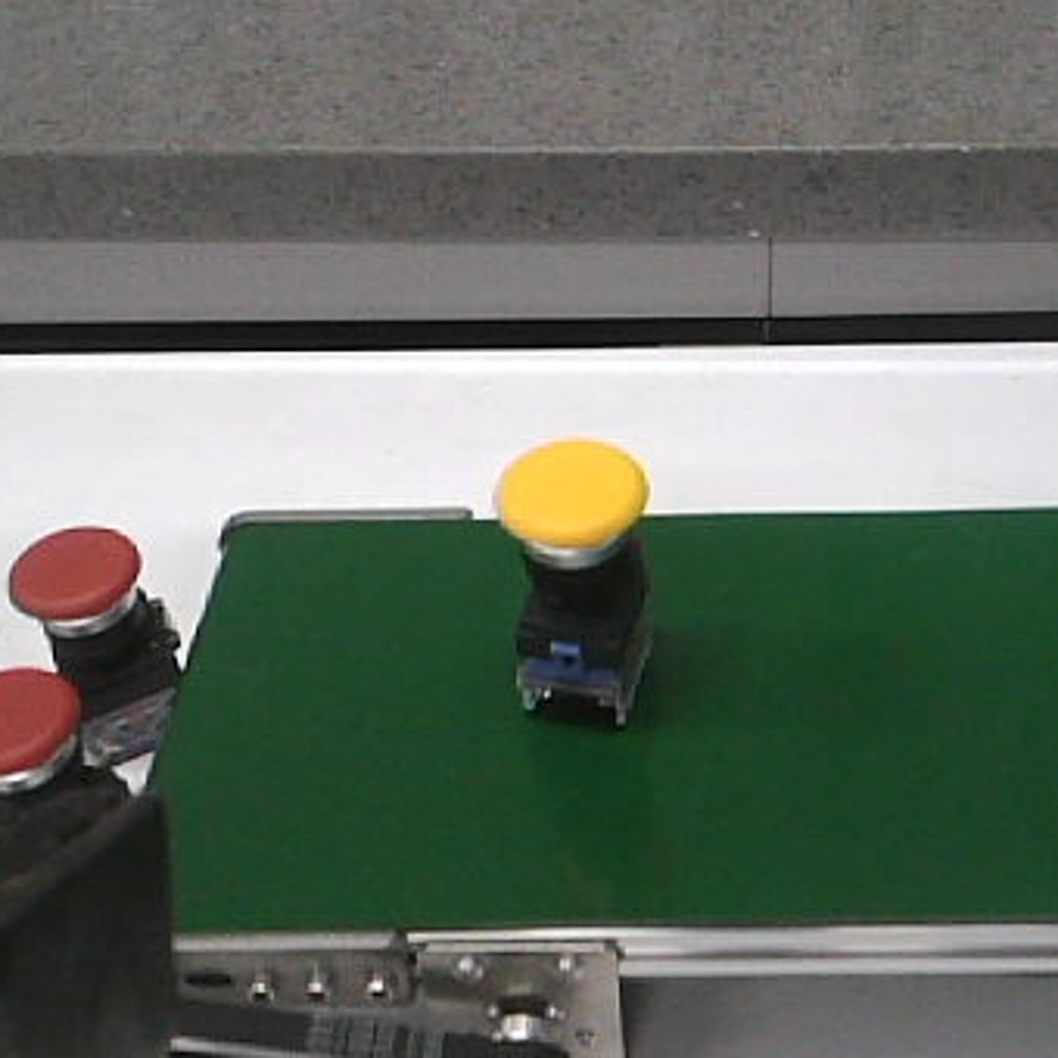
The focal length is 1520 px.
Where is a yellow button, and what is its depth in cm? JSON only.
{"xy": [574, 493], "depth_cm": 38.1}
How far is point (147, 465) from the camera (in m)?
0.609
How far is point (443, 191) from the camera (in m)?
0.608
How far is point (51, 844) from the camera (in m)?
0.088
